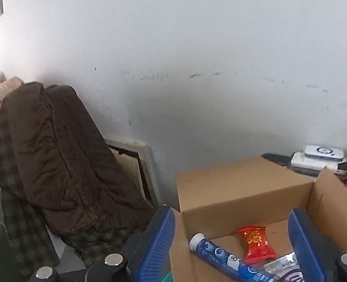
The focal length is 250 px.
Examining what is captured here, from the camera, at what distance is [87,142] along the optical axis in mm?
780

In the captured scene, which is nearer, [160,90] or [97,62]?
[160,90]

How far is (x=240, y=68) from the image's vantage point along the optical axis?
0.567 meters

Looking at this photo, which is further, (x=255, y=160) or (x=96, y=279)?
(x=255, y=160)

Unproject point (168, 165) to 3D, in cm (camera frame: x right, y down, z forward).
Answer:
(-1.9, 8.7, 89.6)

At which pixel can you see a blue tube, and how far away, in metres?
(230, 263), 0.326 metres

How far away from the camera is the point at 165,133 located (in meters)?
0.824

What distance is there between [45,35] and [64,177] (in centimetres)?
73.8

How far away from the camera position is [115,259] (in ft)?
0.257

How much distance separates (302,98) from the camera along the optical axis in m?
0.508

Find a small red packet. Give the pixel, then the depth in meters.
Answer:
(256,243), 0.348 meters

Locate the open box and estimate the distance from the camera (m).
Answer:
(250,192), 0.374 m

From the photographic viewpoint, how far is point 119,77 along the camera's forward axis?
827mm

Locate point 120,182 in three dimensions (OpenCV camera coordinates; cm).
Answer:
(-18.7, 14.1, 84.0)

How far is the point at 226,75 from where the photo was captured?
59.9cm

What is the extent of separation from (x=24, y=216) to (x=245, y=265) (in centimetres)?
57.6

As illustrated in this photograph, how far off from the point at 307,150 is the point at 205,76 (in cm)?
32.2

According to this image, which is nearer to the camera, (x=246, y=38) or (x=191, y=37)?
(x=246, y=38)

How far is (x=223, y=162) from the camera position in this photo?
29.11 inches

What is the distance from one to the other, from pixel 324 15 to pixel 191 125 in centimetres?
48.1
